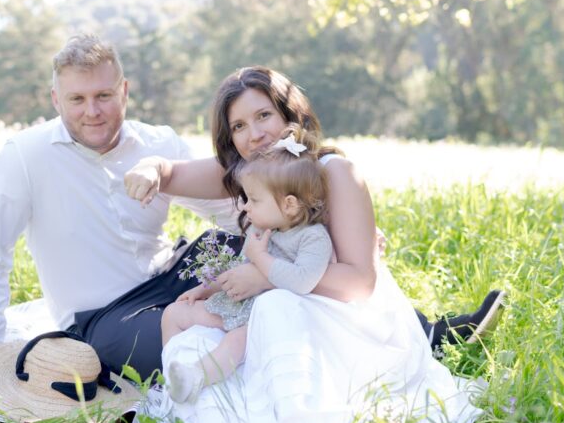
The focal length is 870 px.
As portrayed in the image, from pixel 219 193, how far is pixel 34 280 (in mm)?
2190

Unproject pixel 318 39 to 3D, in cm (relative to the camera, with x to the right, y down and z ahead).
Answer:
(155, -736, 3726)

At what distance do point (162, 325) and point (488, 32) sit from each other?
33874mm

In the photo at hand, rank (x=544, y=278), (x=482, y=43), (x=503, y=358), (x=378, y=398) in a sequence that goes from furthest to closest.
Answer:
1. (x=482, y=43)
2. (x=544, y=278)
3. (x=503, y=358)
4. (x=378, y=398)

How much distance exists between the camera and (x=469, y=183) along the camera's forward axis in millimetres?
6704

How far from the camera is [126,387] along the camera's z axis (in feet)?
12.1

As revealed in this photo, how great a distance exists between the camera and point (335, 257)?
3444mm

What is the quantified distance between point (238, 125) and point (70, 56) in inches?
32.7

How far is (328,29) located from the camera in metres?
37.3

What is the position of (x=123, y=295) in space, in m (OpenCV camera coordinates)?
(-0.75, 0.40, 4.12)

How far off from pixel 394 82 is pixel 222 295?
3557cm

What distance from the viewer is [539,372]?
3.28m

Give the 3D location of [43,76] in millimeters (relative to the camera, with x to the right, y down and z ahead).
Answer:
(-9924, -5618, 35560)

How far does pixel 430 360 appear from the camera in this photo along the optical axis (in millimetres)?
3605

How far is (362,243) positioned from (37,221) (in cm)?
169

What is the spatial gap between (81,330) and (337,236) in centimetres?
145

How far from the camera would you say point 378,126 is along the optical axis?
3829cm

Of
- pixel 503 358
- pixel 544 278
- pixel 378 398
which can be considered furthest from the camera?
pixel 544 278

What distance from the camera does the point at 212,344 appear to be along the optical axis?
3.45 metres

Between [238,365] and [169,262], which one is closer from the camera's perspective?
[238,365]

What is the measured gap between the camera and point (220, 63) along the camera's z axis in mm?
38207

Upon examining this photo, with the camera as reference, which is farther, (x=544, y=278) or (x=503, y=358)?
(x=544, y=278)
